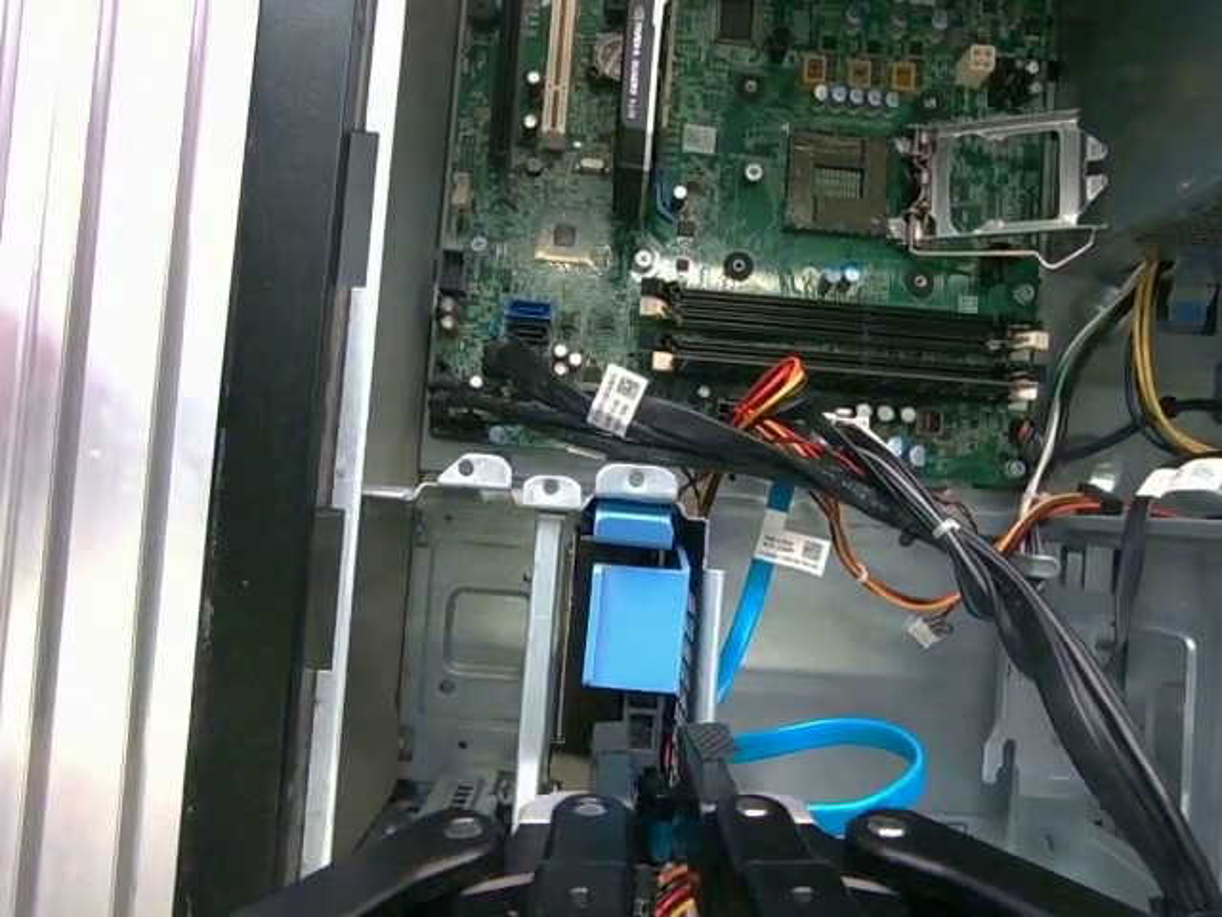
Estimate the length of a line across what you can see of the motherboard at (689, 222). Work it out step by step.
Real size: about 23.7 cm
Edges: (445, 207), (1032, 244)
Size in the image = sqrt((1032 - 445)^2 + (244 - 207)^2) = 588 px
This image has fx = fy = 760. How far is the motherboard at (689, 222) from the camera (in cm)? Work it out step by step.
Distance from the camera = focal length * real size / size in the image = 760 * 23.7 / 588 = 30.6 cm
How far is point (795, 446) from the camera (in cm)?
25.7
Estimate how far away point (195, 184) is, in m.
0.322
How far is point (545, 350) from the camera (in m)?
0.303
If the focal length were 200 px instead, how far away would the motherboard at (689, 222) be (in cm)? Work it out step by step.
Distance from the camera = focal length * real size / size in the image = 200 * 23.7 / 588 = 8.1 cm
